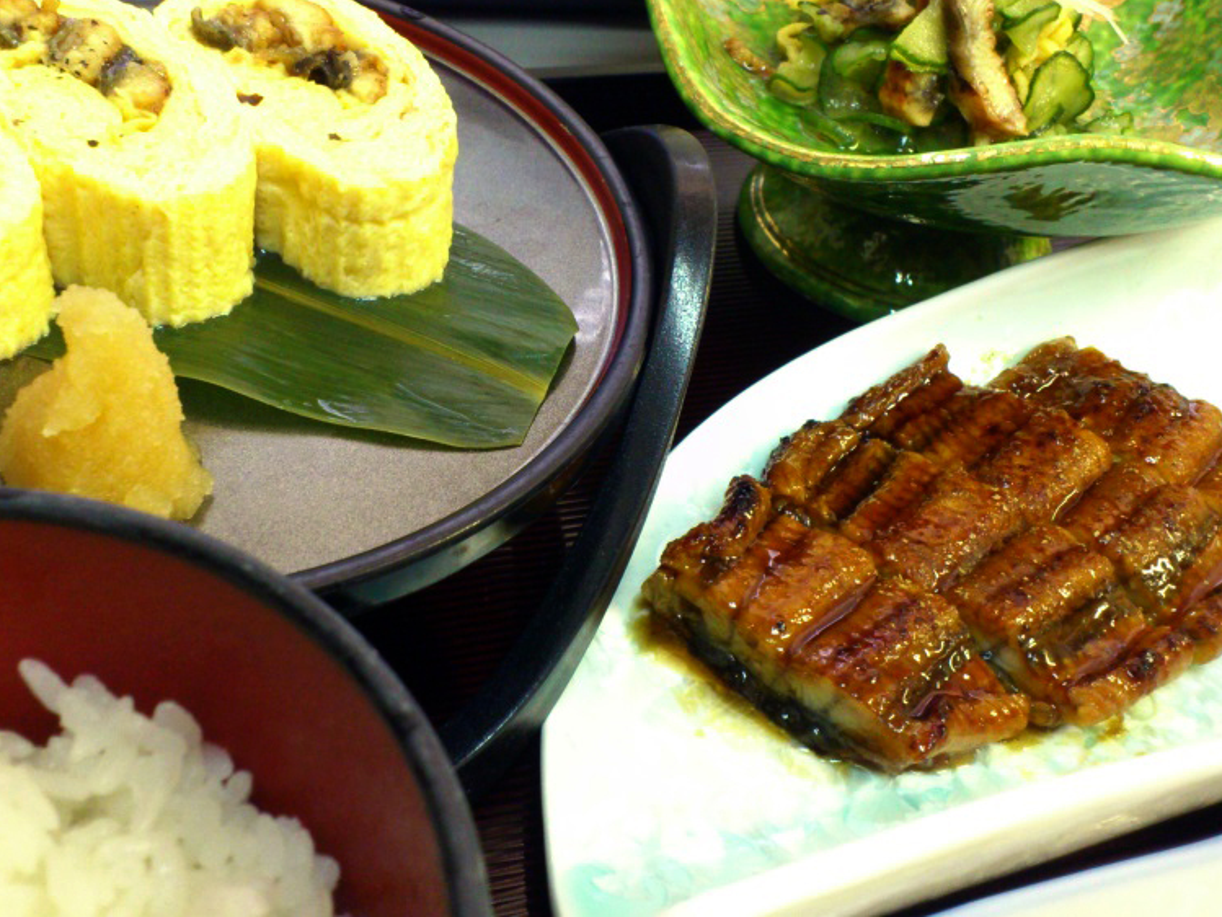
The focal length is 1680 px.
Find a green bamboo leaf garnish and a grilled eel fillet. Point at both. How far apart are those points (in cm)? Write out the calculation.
Green bamboo leaf garnish: at (390, 349), depth ≈ 30.8 cm
Grilled eel fillet: at (1009, 555), depth ≈ 30.7 cm
Gap in the image plane ≈ 11.9 cm
Depth gap = 30.8 − 30.7 = 0.1 cm
Straight-line distance = √(gap in the image plane² + depth gap²) = √(11.9² + 0.1²) = 11.9 cm
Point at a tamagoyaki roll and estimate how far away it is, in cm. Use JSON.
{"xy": [115, 141], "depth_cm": 30.4}
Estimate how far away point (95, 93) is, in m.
0.309
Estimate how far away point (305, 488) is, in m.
0.280
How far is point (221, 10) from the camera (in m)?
0.333
